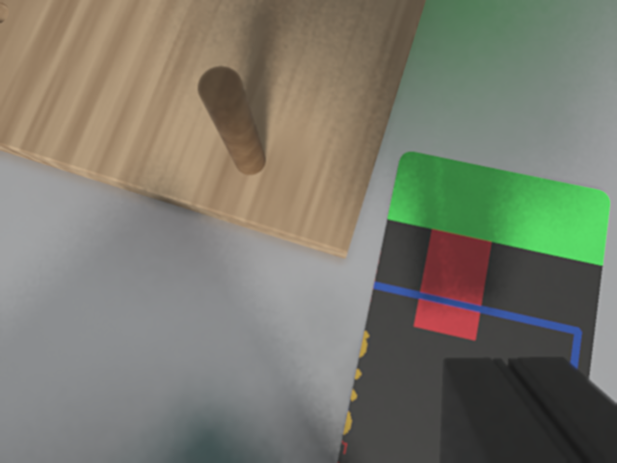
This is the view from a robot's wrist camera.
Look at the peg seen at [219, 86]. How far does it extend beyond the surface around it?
~3.8 cm.
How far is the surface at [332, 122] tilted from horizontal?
~0°.
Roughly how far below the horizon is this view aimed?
~79°.
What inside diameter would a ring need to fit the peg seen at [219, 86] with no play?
~0.8 cm.
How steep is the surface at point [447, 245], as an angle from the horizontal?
~0°.
